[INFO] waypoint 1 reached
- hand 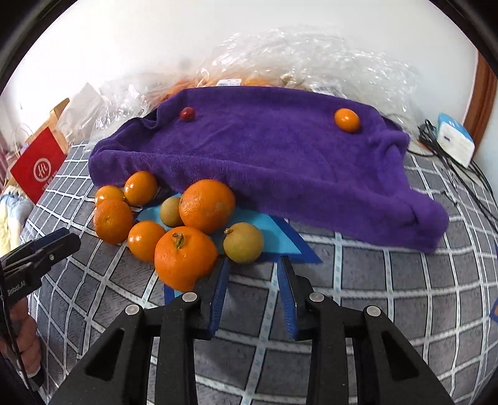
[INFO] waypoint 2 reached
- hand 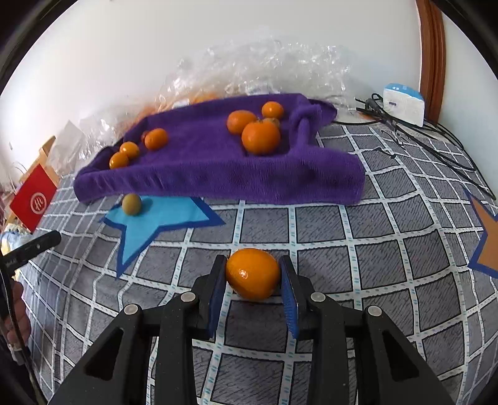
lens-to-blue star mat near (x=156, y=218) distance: 17.6 cm
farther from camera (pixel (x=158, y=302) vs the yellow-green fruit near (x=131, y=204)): The yellow-green fruit near (x=131, y=204)
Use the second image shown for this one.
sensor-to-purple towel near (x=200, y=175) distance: 16.4 cm
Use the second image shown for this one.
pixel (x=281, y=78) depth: 31.4 cm
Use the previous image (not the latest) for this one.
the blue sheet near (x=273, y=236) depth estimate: 13.9 cm
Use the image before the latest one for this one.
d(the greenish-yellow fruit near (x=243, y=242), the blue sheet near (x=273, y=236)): 3.2 cm
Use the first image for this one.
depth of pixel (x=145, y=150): 21.8 cm
